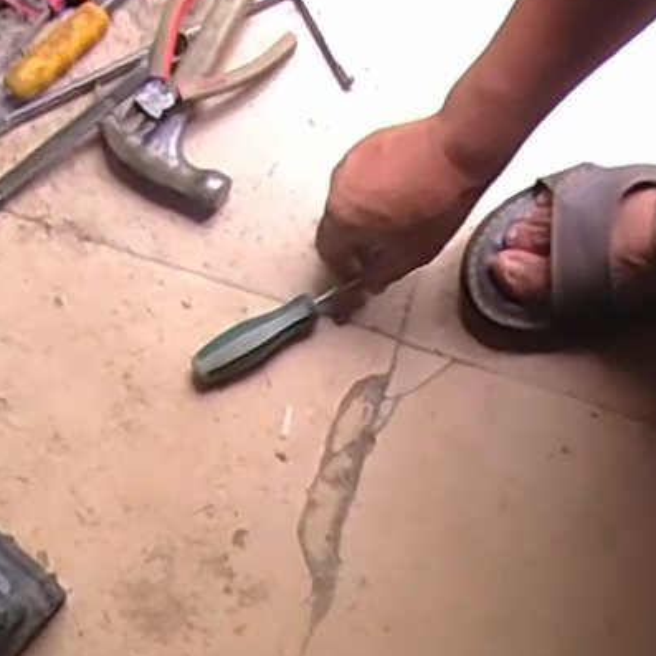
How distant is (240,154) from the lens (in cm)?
70.1

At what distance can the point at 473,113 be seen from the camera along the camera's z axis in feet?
1.760

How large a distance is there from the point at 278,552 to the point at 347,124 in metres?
0.326

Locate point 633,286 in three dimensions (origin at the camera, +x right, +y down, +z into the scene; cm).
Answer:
(20.6, -2.8, 63.9)

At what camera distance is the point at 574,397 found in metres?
0.679

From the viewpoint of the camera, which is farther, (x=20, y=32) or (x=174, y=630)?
(x=20, y=32)

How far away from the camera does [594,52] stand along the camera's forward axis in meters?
0.507

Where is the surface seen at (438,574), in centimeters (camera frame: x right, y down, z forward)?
(7.6, 17.0, 65.5)

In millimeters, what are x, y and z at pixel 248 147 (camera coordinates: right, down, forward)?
(-60, -136, 704)

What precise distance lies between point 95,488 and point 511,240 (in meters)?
0.342

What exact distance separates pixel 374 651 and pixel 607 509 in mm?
190

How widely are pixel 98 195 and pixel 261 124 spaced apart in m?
0.134

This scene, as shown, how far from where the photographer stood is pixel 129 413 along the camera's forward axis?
671mm

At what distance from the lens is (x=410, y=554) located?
65.6cm

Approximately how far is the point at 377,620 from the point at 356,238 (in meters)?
0.261

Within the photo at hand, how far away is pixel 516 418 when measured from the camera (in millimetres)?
674

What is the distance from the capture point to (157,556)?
0.649 metres

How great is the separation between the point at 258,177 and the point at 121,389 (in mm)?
187

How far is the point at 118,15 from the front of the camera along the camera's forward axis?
0.721 meters
